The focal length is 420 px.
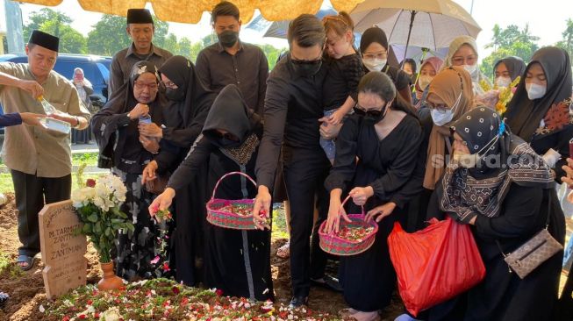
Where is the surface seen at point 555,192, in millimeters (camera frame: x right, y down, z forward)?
(1407, 168, 2209)

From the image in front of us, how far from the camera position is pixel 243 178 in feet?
9.00

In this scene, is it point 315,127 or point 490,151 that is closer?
point 490,151

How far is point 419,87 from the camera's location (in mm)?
4703

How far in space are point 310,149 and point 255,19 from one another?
4.80 meters

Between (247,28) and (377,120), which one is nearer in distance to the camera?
(377,120)

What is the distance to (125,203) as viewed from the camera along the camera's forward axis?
2.99 metres

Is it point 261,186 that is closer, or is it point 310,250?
point 261,186

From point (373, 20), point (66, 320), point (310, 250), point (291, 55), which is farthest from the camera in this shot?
point (373, 20)

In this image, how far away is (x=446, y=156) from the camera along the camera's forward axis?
251cm

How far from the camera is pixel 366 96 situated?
7.83 feet

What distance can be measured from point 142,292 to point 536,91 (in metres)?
2.52

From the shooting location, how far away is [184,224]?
3.08 metres

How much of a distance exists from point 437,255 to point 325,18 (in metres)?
1.59

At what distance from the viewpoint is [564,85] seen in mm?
2533

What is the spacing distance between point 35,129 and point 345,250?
279cm

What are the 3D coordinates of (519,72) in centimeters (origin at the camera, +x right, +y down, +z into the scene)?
(215, -82, 390)

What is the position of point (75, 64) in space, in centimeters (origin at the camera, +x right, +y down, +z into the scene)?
(-631, -288, 1262)

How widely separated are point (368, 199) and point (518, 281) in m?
0.92

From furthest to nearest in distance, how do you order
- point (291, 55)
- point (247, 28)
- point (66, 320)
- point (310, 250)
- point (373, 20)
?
1. point (247, 28)
2. point (373, 20)
3. point (310, 250)
4. point (291, 55)
5. point (66, 320)

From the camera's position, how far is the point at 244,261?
112 inches

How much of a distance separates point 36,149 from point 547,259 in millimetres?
3673

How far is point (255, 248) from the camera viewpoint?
2836 mm
